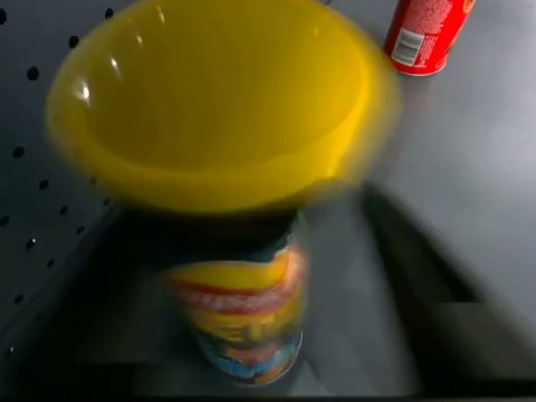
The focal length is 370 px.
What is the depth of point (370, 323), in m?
0.241
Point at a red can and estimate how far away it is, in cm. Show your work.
Location: (429, 20)
Opposite edges: (393, 20), (453, 42)
Apparent span = sqrt((453 - 393)^2 + (42 - 20)^2) = 64 px
Real span: about 5.9 cm
Depth = focal length * real span / apparent span = 370 * 5.9 / 64 = 34.1 cm
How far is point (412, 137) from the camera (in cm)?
33.1
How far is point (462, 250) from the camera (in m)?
0.263
